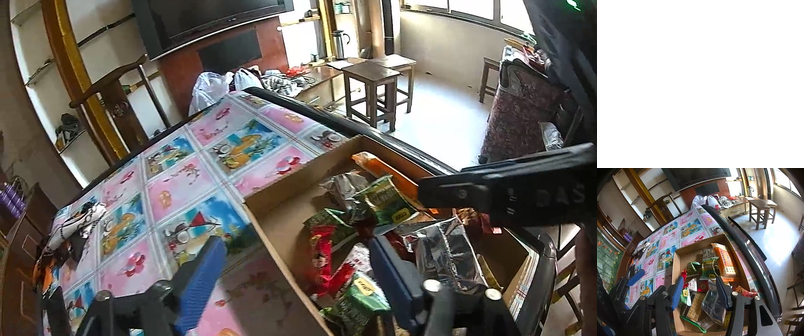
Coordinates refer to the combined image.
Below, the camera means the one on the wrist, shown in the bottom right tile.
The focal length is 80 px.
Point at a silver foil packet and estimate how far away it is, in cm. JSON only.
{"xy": [712, 305], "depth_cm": 15.3}
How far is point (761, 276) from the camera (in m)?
0.172
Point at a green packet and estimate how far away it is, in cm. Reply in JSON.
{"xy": [709, 267], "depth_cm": 19.9}
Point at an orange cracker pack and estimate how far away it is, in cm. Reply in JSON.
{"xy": [725, 261], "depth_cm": 19.6}
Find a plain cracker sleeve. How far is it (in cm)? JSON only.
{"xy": [696, 305], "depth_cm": 18.4}
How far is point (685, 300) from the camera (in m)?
0.183
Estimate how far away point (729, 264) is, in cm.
19.7
